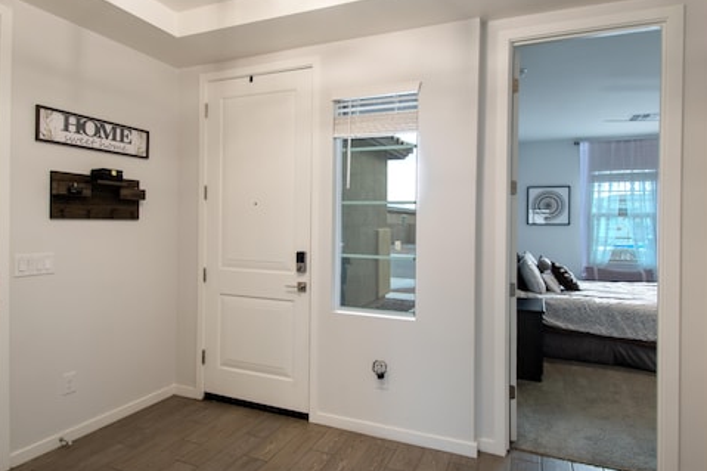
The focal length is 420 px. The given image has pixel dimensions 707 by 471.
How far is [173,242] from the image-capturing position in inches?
128

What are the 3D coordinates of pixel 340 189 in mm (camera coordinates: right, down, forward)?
(-91, -309, 2817)

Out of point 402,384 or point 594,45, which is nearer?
point 402,384

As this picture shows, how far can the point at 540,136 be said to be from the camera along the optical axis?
6.61 meters

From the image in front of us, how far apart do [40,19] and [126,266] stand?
1553mm

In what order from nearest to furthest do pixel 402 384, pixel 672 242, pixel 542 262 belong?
1. pixel 672 242
2. pixel 402 384
3. pixel 542 262

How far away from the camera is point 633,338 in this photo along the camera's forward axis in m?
3.95

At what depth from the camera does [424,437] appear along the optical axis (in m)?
2.57

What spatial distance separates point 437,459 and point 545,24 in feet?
8.36

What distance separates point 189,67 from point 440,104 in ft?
6.57

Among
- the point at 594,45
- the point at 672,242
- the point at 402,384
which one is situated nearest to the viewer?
the point at 672,242

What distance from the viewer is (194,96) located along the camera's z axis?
3.20 metres

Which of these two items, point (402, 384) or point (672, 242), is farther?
point (402, 384)

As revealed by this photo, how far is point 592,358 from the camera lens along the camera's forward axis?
4110 mm

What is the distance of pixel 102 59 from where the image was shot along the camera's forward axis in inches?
106

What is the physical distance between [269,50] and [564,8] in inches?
73.8

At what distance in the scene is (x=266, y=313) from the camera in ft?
9.88

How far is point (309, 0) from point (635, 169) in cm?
600

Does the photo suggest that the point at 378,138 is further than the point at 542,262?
No

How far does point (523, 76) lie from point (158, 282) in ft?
12.2

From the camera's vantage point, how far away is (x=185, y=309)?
129 inches

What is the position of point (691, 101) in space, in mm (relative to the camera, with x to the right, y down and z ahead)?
(1715, -683, 2135)

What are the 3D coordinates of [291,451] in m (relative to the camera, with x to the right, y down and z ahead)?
(-0.37, 1.27, 2.53)
